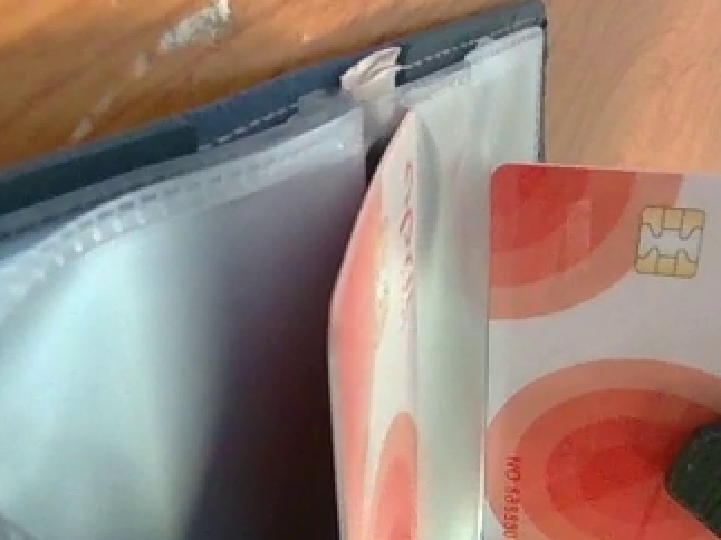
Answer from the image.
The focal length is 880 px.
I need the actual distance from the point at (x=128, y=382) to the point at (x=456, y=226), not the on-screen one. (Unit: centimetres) 6.6 centimetres
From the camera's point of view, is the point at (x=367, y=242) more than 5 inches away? nope
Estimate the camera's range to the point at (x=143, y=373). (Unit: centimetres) 6.3 centimetres
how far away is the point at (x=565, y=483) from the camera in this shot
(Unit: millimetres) 153 millimetres
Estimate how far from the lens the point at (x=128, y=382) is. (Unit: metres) 0.062 metres
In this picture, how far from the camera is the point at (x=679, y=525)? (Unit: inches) 5.9 inches
